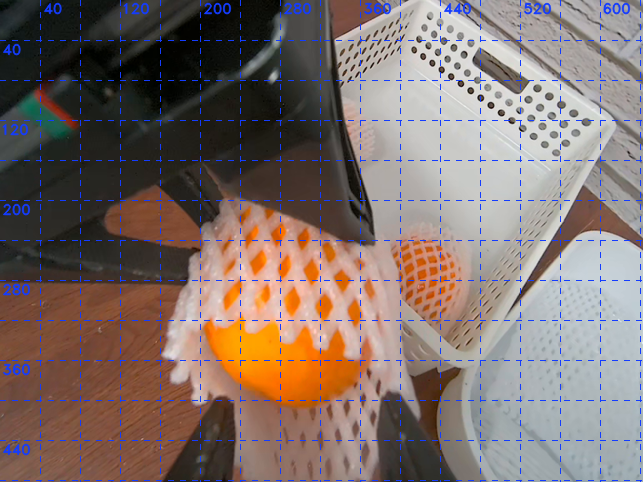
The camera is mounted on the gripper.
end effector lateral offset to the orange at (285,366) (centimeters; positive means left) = +0.7
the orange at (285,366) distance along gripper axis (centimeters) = 0.7
